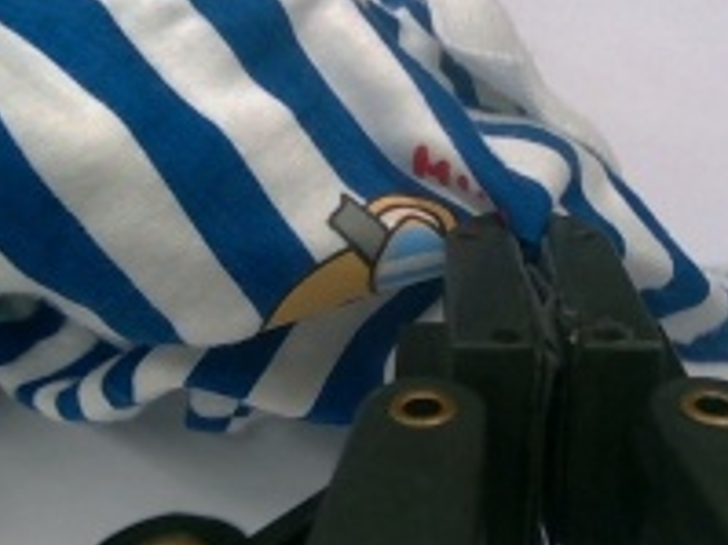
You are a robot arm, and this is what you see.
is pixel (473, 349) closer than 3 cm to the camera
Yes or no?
no

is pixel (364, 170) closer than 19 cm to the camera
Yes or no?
yes

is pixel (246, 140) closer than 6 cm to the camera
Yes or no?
no

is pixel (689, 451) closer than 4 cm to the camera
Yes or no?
no

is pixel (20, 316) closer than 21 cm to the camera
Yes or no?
yes

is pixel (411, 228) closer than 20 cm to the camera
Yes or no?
yes

